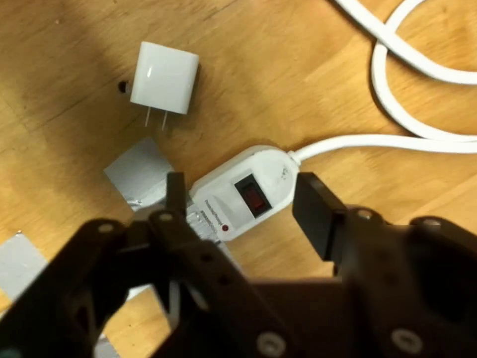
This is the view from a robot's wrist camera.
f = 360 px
I'm wondering whether the small white charger block is less wide than 3 in. Format: JSON
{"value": true}
Depth estimate for the small white charger block, please. [inches] Format: JSON
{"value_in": 10.0}
